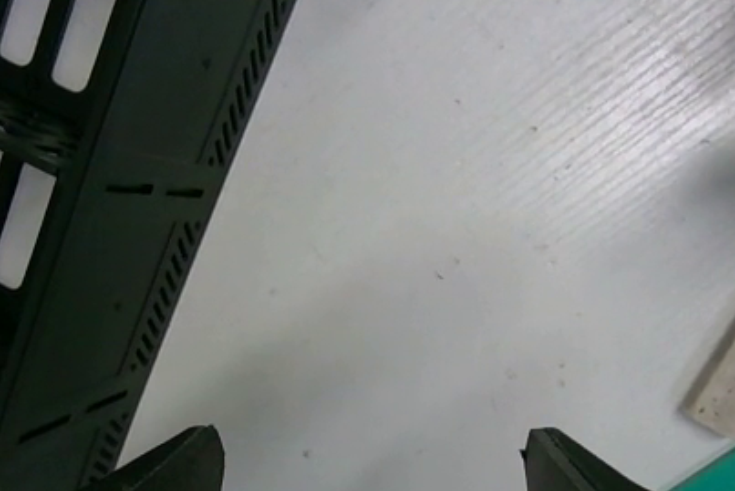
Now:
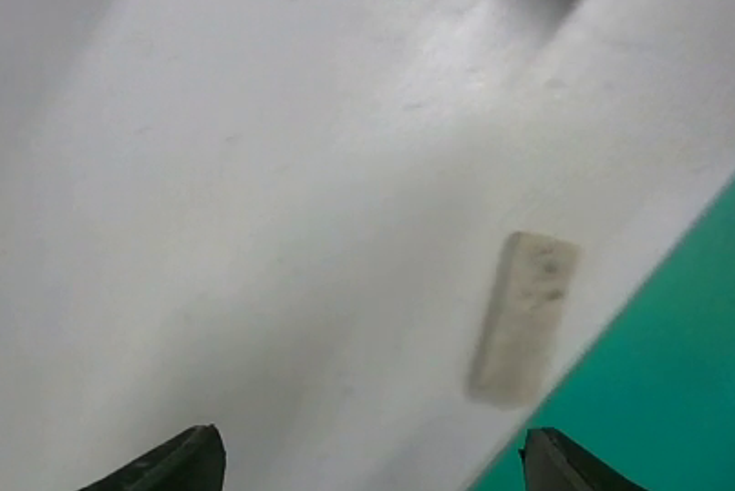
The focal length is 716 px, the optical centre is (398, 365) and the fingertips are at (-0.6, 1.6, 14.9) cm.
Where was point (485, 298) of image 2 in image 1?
[720, 331]
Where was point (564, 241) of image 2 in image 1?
out of view
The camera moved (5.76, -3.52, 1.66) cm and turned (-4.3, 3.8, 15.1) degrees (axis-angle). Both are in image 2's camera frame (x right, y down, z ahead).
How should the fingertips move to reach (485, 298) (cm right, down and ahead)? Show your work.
Same point in image 1: (720, 331)
Lens distortion: small
With the camera's turn undone = (720, 331) rotated by (4.3, -3.8, -15.1) degrees = (642, 204)
Parallax in x = 642 - 485 = 157 px
Pixels from centre = 642 - 398 = 244 px
Depth = (focal length * move right - pixels from centre * move ahead) / parallax = (716 * 5.76 - 244 * 1.66) / 157 = (4124.16 - 405.04) / 157 = 3719.12 / 157 = 23.7 cm
Right of the camera = (x - centre x) * depth / focal length = (485 - 398) * 23.7 / 716 = 2.9 cm
Down from the camera = (y - centre y) * depth / focal length = (298 - 365) * 23.7 / 716 = -2.2 cm
From the fingertips = (right, down, depth) - fingertips = (2.9, -2.2, 23.7) - (-0.6, 1.6, 14.9) = (3.5, -3.8, 8.8) cm
If I closed now, would that point be between the fingertips? no
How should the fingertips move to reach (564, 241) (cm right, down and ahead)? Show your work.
Same point in image 1: out of view, so can't triangulate
Depth ~ 22.5 cm
Right of the camera = (x - centre x) * depth / focal length = (564 - 398) * 22.5 / 716 = 5.2 cm
Down from the camera = (y - centre y) * depth / focal length = (241 - 365) * 22.5 / 716 = -3.9 cm
From the fingertips = (right, down, depth) - fingertips = (5.2, -3.9, 22.5) - (-0.6, 1.6, 14.9) = (5.8, -5.5, 7.6) cm
If I closed now, would that point be between the fingertips? no
